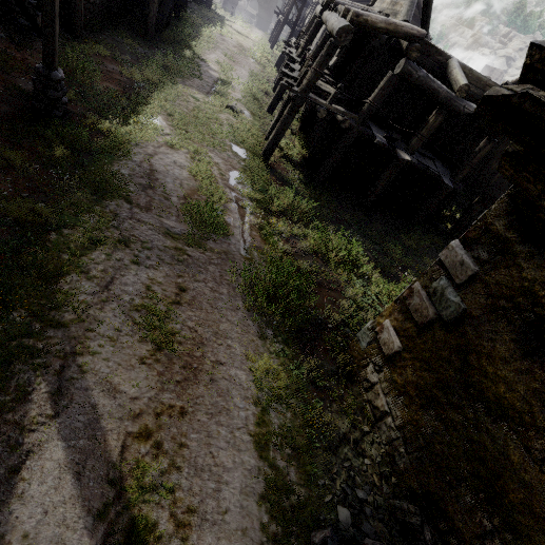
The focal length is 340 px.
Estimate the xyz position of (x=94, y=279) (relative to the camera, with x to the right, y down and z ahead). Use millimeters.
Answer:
(-2997, 135, 5462)

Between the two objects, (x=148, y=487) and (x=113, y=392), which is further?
(x=113, y=392)

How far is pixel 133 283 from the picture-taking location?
5809 millimetres

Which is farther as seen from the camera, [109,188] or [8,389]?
[109,188]

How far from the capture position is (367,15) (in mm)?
11454

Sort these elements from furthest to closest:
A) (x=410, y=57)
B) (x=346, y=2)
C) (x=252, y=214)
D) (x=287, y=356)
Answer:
1. (x=346, y=2)
2. (x=410, y=57)
3. (x=252, y=214)
4. (x=287, y=356)

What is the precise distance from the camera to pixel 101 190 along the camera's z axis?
7.36m

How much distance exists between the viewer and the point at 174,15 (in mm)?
26134

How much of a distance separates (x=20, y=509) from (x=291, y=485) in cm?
305

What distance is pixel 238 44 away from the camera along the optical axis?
28492mm

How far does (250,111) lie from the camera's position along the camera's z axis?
17.7m

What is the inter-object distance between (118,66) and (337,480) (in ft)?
55.4

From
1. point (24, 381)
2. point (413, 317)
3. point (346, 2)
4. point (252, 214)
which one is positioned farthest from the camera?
point (346, 2)

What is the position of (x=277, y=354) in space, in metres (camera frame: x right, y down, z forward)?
(0.08, 1.53, 6.14)

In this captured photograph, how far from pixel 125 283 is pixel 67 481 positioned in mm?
3212

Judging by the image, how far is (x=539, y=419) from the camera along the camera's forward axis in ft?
12.6

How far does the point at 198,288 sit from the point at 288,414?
2855mm

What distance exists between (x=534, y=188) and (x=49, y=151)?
30.2ft

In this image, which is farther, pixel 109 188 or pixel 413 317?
pixel 109 188

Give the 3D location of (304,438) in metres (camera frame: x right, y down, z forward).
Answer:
(0.48, 2.57, 5.11)

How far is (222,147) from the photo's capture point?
12.4 metres

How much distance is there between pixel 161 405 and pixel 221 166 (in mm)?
8816

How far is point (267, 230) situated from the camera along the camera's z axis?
9.64 meters
